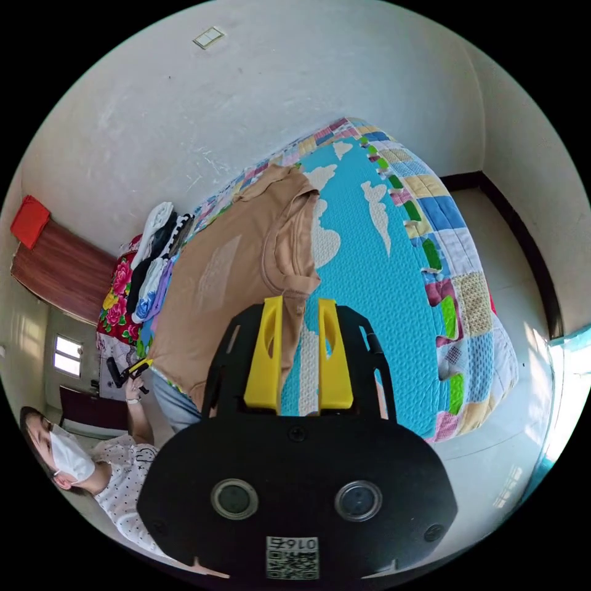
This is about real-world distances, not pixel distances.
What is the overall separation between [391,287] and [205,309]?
45.4cm

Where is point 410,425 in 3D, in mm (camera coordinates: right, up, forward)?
(130, -145, 142)

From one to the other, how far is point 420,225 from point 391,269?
89 millimetres

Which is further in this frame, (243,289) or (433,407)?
(243,289)

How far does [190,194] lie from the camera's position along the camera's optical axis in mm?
901

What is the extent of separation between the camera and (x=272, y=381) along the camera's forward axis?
6.6cm

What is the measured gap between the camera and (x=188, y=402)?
726 mm

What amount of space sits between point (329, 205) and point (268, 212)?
188mm

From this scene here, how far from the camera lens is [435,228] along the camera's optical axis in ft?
0.666

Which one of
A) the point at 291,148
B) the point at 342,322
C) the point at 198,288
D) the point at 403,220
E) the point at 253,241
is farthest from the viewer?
the point at 291,148

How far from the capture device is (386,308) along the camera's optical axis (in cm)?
20.4

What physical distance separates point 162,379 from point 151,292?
48.3cm

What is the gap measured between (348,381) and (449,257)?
9.33 inches

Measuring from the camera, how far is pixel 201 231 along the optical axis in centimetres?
73.9

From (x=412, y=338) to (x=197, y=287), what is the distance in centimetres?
59.8

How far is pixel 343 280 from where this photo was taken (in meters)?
0.250

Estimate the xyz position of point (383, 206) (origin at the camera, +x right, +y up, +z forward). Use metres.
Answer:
(0.145, 0.159, 0.250)

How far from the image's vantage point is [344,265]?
0.257 metres

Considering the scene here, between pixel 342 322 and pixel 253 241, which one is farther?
pixel 253 241

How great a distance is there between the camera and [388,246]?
8.89 inches

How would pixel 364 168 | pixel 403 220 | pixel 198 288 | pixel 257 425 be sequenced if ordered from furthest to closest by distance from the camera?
pixel 198 288, pixel 364 168, pixel 403 220, pixel 257 425

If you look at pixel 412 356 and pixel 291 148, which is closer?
pixel 412 356

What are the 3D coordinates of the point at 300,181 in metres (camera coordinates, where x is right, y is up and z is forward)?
(0.005, 0.300, 0.379)
